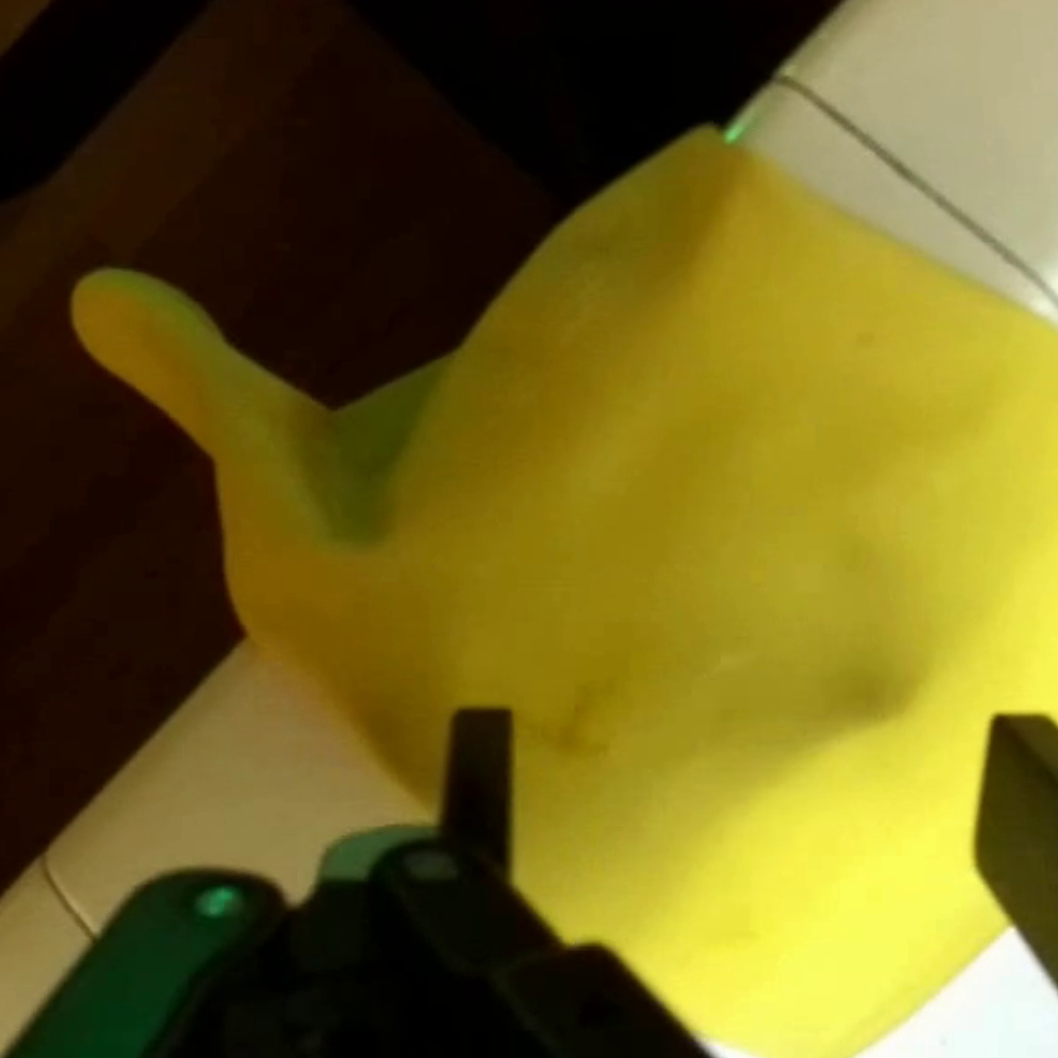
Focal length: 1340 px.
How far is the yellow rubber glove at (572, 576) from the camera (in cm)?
17.5
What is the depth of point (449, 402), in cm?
19.0
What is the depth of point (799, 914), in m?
0.198
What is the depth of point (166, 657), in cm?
113.6
